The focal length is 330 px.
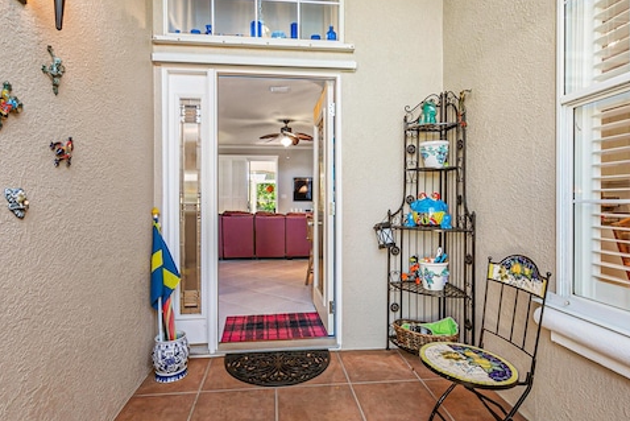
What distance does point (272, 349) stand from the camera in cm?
263

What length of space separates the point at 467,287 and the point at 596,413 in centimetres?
95

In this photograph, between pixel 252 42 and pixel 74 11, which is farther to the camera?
pixel 252 42

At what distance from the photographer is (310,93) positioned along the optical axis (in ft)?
14.4

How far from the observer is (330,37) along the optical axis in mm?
2474

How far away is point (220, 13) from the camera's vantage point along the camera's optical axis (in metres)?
2.50

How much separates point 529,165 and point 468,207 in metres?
0.60

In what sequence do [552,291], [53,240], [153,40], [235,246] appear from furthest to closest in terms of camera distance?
[235,246] → [153,40] → [552,291] → [53,240]

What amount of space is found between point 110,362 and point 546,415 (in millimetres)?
2261

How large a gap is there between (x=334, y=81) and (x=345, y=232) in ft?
3.87

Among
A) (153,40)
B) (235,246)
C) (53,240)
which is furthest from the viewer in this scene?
(235,246)

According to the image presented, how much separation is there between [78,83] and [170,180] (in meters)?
1.05

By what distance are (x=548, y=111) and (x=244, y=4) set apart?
7.38ft

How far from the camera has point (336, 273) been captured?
2.62 m

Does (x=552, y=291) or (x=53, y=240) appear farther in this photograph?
(x=552, y=291)

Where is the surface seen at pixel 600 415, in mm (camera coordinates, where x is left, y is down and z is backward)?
(-1202, 853, -1518)

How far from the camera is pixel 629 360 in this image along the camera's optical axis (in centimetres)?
133

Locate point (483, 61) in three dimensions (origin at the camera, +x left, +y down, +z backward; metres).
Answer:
(-1.08, -0.97, -2.10)

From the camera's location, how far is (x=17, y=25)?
107cm

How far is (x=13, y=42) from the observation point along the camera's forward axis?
3.48 ft

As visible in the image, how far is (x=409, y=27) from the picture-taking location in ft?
8.23

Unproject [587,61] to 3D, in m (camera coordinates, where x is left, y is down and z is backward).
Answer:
(-1.25, -0.69, -1.52)

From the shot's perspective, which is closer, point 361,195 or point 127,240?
point 127,240
